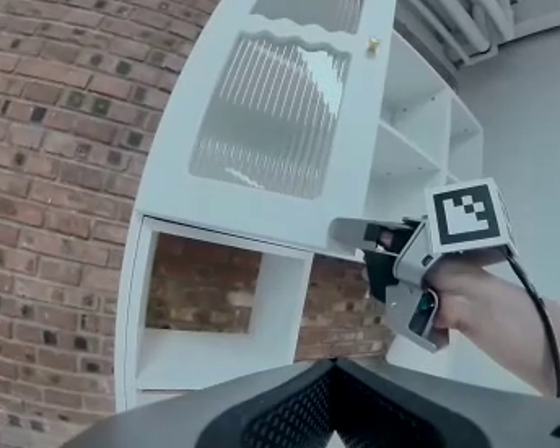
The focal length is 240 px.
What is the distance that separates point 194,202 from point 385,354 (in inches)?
40.48

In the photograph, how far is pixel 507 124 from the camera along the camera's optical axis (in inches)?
37.57

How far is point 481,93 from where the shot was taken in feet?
3.650

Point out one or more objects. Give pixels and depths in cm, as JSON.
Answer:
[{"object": "door", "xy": [285, 92], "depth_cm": 39.3}]

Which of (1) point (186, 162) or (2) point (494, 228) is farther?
(1) point (186, 162)

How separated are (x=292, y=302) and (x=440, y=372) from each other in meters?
0.574

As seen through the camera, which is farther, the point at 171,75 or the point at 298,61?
the point at 171,75

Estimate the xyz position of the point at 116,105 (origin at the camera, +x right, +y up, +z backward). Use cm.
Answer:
(-42.2, 30.2, -56.3)

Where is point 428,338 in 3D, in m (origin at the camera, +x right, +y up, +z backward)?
(0.134, -0.105, -0.184)

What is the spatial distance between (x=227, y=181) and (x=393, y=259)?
256 mm

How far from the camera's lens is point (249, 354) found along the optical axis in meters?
0.498

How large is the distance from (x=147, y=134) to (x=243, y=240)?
0.425m

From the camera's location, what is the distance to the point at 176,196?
1.111ft

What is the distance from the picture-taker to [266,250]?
43.0 centimetres

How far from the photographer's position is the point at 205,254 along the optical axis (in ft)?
2.141

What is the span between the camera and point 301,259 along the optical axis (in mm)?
445

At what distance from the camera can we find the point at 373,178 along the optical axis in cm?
80.4

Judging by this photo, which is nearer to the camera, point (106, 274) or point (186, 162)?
point (186, 162)
